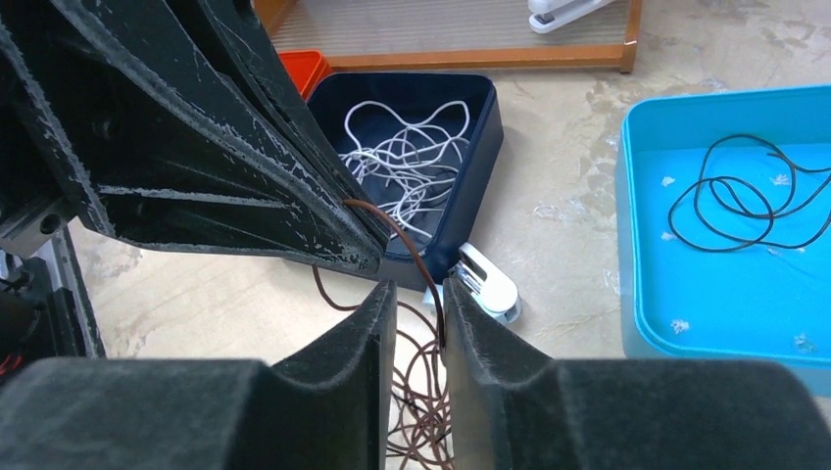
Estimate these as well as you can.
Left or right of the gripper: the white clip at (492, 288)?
Right.
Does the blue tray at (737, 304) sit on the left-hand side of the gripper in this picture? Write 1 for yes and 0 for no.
0
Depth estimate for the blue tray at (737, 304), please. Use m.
0.270 m.
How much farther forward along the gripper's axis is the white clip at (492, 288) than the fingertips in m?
0.077 m.
